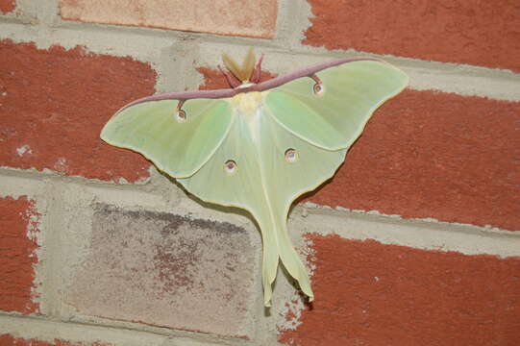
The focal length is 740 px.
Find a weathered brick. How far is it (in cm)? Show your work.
Position in the image: (165, 272)
Edge pixels: (81, 260), (256, 284)
Span in pixels = √((256 − 81)² + (284 − 260)²) = 177 px
Real span ≈ 8.6 cm
Depth = focal length × real span ÷ span in pixels = 740 × 8.6 ÷ 177 = 36.0 cm
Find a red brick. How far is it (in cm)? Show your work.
Position in the image: (429, 160)
Edge pixels: (201, 87), (518, 168)
Span in pixels = √((518 − 201)² + (168 − 87)²) = 327 px
Real span ≈ 15.0 cm
Depth = focal length × real span ÷ span in pixels = 740 × 15.0 ÷ 327 = 33.9 cm
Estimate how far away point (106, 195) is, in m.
0.35
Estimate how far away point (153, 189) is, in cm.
35.2
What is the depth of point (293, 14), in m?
0.34
